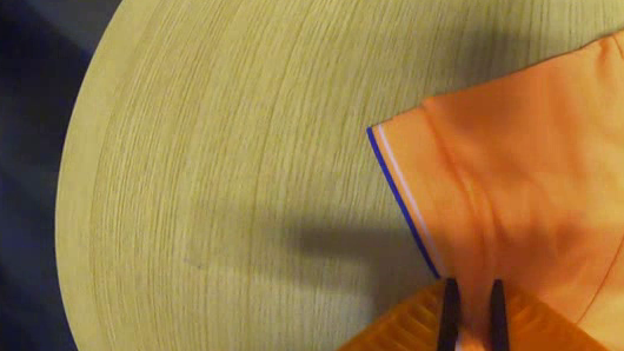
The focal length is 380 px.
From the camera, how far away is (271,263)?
177mm

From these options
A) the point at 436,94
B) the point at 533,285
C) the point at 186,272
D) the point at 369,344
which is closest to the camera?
the point at 369,344

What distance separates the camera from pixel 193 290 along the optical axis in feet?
0.638

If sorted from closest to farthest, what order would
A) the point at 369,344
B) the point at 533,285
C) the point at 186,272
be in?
1. the point at 369,344
2. the point at 533,285
3. the point at 186,272

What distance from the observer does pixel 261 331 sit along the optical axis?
175 millimetres

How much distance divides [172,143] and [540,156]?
194 mm

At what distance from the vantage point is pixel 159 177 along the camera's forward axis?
0.697 ft

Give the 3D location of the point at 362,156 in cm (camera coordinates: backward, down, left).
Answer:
(-16.5, -1.0, -2.2)

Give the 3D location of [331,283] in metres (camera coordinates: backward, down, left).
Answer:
(-0.164, 0.054, -0.005)

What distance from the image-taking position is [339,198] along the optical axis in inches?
6.57

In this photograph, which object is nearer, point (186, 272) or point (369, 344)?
point (369, 344)

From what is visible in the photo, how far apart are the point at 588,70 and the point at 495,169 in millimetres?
69

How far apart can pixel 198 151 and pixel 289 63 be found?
0.072 metres

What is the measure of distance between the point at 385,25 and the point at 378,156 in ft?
0.246

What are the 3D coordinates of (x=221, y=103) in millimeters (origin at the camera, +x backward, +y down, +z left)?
(-201, -42, 52)

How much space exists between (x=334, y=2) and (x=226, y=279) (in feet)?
0.562

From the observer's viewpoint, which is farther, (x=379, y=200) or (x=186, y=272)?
(x=186, y=272)

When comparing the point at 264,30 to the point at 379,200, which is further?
the point at 264,30

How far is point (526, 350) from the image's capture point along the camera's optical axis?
0.087 meters

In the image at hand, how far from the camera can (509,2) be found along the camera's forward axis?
0.147 meters

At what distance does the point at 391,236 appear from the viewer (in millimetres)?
156

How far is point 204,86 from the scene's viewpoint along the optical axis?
0.209 metres

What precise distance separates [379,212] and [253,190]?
64mm
